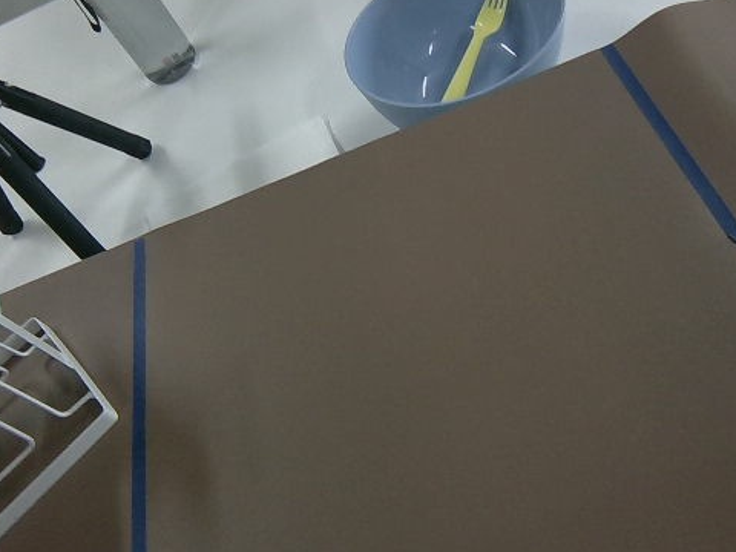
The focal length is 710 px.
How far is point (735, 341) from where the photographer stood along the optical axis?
373 mm

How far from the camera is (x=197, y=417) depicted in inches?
17.57

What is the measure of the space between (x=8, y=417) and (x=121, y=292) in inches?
4.27

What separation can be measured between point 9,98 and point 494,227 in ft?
1.495

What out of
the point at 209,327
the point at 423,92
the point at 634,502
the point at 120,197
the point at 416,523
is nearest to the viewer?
the point at 634,502

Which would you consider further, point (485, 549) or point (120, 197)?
point (120, 197)

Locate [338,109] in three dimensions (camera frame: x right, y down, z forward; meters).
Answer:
(-0.028, -0.158, 0.679)

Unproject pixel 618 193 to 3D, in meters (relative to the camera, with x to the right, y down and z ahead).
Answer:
(0.156, -0.051, 0.437)

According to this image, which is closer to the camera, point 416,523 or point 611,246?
point 416,523

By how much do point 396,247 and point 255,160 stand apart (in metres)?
0.263

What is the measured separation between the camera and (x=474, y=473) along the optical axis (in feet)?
1.246

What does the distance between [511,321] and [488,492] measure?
10.0 cm

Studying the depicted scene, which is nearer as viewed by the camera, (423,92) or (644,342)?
(644,342)

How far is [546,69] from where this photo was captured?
50.2cm

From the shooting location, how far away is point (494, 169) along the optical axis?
18.65 inches

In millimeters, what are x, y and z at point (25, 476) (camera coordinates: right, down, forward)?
(-216, 126, 461)

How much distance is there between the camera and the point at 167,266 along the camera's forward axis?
514 millimetres

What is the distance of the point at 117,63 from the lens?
82.1 cm

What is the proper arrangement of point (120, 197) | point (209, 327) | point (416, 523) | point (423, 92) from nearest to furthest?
point (416, 523) → point (209, 327) → point (423, 92) → point (120, 197)

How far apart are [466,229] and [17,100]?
0.436 metres

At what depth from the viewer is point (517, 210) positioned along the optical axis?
453 mm

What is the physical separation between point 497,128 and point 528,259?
10.9 centimetres

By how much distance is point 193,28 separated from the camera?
32.05 inches
